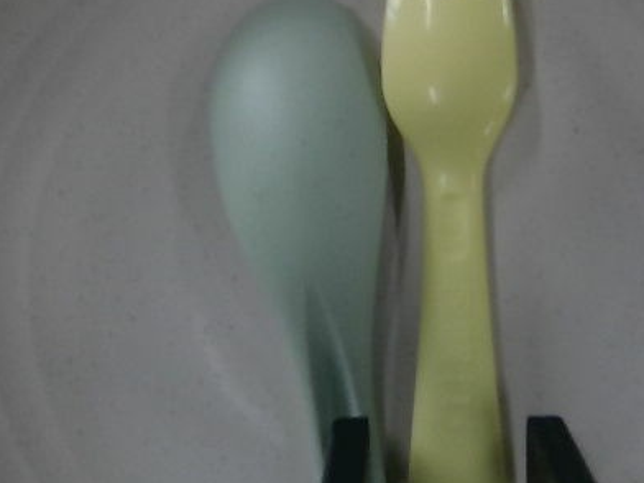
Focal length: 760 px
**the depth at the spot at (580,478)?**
Maybe 13.0 cm.

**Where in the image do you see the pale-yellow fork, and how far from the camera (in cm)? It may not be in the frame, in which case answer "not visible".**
(450,122), 15.0 cm

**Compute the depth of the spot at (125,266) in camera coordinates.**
It's roughly 16.7 cm from the lens.

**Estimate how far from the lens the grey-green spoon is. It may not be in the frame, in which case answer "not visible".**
15.0 cm or so.

